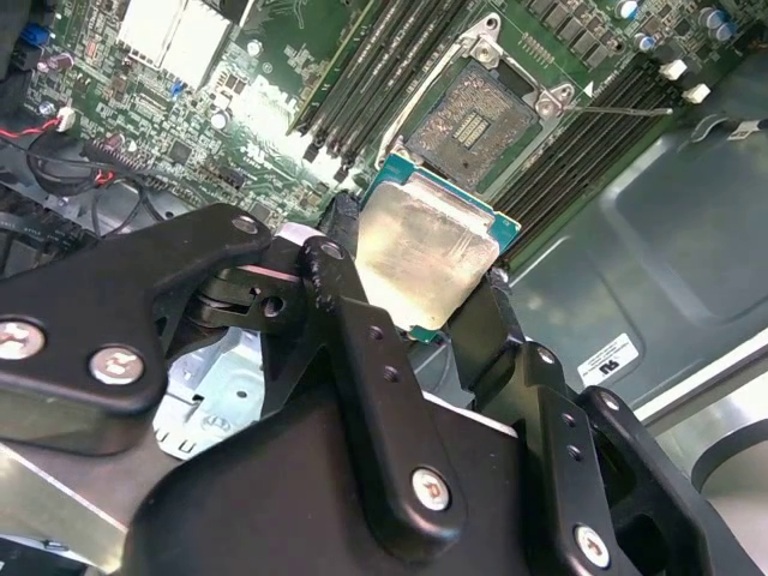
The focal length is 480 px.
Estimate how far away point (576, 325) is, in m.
0.257
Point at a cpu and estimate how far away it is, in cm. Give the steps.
Location: (435, 240)
Endpoints: (359, 215), (475, 284)
Size in pixels = √((475 − 359)² + (284 − 215)²) = 135 px
Physical size ≈ 4.2 cm
Depth = focal length × physical size / size in pixels = 480 × 4.2 / 135 = 14.9 cm
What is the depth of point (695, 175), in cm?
24.4
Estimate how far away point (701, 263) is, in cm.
21.4
